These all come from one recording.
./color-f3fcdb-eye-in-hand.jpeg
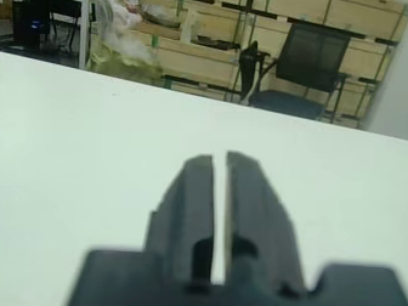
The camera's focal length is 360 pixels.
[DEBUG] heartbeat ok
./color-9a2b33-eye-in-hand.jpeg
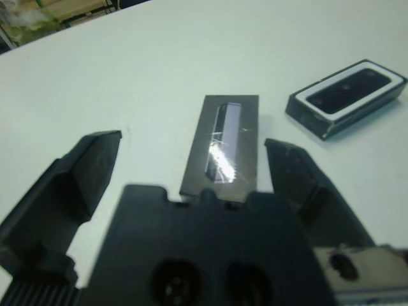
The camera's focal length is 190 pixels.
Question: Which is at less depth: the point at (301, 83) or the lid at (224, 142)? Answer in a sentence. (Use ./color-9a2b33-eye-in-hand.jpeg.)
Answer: The lid at (224, 142) is the nearer one.

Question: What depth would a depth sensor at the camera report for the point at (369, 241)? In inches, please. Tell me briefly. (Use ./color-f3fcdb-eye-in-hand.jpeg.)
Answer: Looks like 12.0 inches.

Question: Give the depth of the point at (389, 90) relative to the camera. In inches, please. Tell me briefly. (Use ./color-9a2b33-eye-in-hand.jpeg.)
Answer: Roughly 6.5 inches from the viewpoint.

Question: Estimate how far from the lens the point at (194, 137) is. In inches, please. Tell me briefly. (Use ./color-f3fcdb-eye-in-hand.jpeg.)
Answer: About 18.1 inches from the camera.

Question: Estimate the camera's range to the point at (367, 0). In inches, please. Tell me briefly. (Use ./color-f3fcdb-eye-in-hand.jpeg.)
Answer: 104.8 inches, roughly.

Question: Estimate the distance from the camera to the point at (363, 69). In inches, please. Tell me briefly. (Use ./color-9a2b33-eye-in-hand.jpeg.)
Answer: 7.4 inches from the camera.

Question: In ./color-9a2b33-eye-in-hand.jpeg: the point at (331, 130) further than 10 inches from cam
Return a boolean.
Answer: false

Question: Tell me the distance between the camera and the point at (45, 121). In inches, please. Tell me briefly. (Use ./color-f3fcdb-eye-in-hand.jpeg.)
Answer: Approximately 16.4 inches.

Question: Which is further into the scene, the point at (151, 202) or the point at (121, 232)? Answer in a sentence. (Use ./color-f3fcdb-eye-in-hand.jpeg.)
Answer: The farther one is the point at (151, 202).

